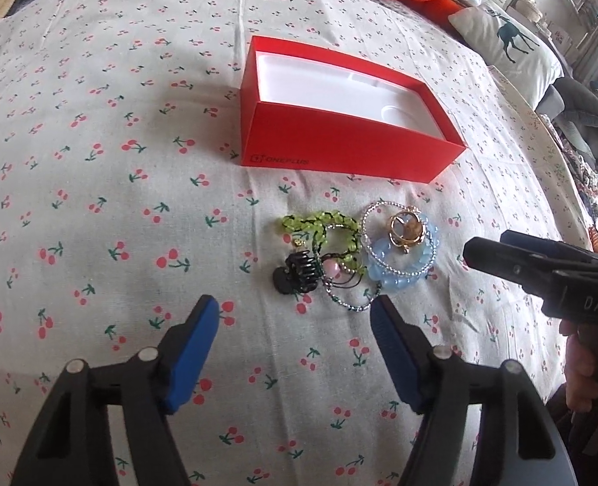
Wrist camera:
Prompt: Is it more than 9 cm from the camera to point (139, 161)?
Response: yes

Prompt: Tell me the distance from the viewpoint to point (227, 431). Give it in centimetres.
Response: 10.7

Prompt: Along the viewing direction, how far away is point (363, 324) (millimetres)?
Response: 157

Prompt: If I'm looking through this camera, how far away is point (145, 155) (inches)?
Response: 5.8

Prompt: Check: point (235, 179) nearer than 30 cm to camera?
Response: yes

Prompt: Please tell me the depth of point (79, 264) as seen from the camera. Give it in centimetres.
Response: 11.3

